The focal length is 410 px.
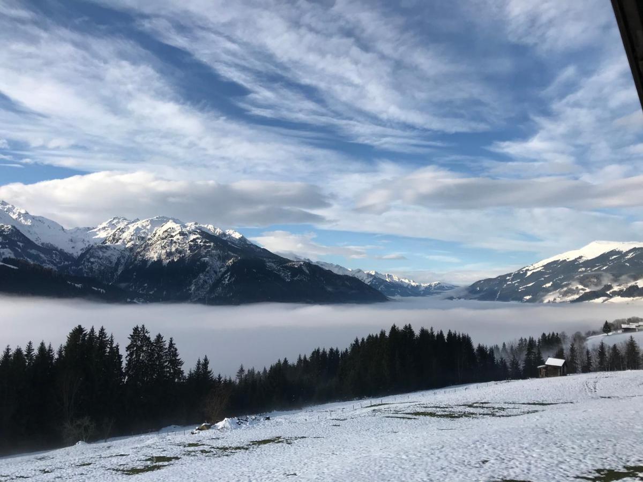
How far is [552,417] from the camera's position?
37.9m

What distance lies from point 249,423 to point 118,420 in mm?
33999

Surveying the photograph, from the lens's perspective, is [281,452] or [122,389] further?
[122,389]

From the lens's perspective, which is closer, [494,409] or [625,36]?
[625,36]

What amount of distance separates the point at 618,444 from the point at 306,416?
49216 mm

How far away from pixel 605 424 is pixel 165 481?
3250cm

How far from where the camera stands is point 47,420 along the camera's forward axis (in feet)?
220

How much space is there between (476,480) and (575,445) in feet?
31.5

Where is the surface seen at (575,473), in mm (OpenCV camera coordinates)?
(11998, 10961, 19219)

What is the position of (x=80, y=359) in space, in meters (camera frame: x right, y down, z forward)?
(-43.71, 21.40, 73.75)

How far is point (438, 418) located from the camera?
159ft

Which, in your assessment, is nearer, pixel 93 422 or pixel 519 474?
pixel 519 474

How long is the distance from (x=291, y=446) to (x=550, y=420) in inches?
902

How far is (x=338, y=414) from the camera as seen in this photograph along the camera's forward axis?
64.3 m

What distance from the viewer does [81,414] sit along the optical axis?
69.2m

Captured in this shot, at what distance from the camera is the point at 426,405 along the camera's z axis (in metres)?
63.8

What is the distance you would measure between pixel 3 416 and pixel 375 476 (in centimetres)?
6666

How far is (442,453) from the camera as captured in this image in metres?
24.9

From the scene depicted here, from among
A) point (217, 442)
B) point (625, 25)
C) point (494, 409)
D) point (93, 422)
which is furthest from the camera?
point (93, 422)

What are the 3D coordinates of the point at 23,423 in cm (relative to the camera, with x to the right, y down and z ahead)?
(-4674, 2869, 6384)

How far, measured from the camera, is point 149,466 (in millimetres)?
33562

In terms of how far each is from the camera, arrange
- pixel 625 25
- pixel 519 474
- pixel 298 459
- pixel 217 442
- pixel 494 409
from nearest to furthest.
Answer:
pixel 625 25 → pixel 519 474 → pixel 298 459 → pixel 217 442 → pixel 494 409

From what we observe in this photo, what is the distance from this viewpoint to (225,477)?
25672mm
